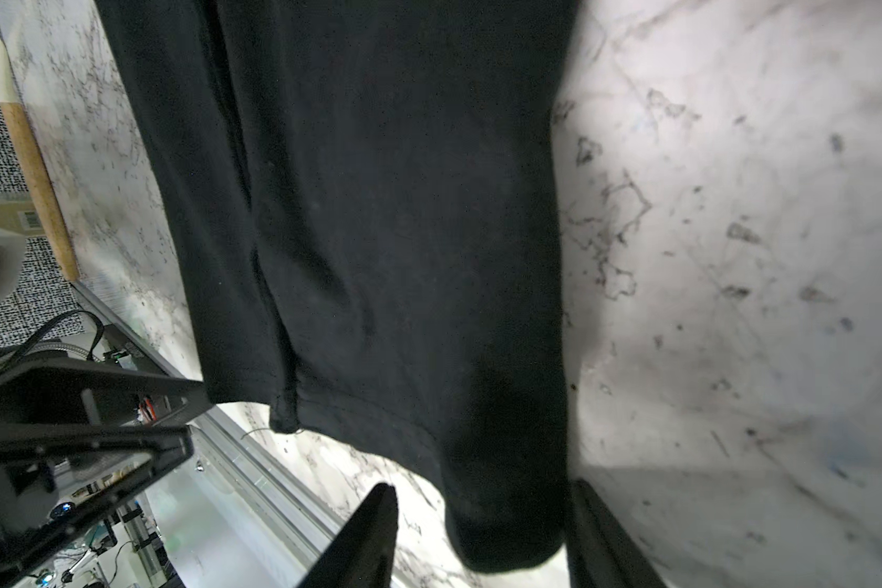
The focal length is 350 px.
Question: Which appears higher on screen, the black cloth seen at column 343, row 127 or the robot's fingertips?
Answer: the black cloth seen at column 343, row 127

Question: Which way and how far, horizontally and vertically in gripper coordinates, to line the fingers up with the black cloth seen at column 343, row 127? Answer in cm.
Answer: left 3.7 cm, then up 8.6 cm

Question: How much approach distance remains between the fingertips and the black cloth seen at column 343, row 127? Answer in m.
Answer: about 0.038 m

